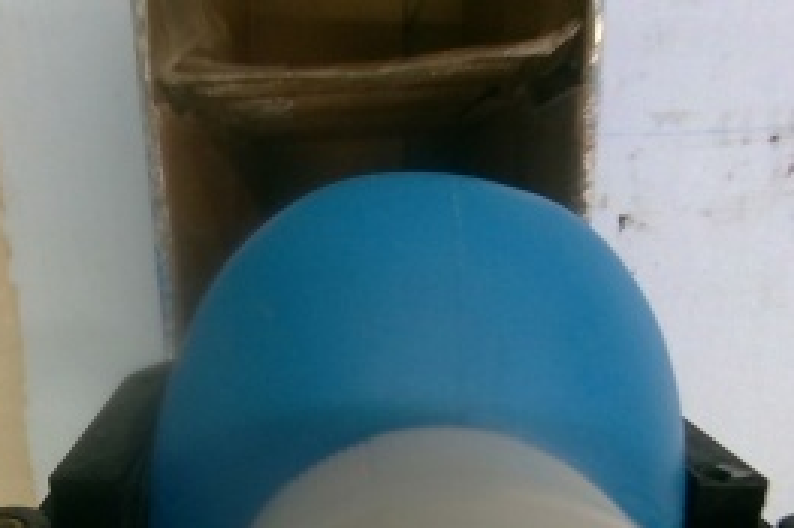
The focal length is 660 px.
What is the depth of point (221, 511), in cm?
8.2
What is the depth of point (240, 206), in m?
0.240
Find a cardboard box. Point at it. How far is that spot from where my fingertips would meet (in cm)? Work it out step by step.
Where the fingertips would meet: at (361, 406), depth ≈ 11.4 cm
Cardboard box: at (351, 82), depth ≈ 16.6 cm
Ahead = object depth - fingertip depth = 16.6 - 11.4 = 5.2 cm
Right of the fingertips ≈ 0.2 cm
Down from the fingertips ≈ -7.9 cm
Distance = √(ahead² + right² + down²) = √(5.2² + 0.2² + (-7.9)²) = 9.5 cm
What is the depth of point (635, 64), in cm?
29.9
